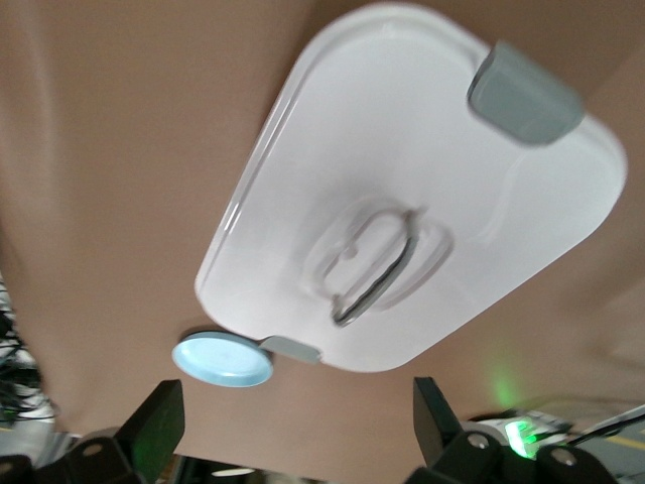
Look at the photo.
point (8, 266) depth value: 23.3 in
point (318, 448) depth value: 41.4 in
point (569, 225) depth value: 10.5 in
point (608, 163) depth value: 9.1 in
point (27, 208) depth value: 19.8 in
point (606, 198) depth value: 9.8 in
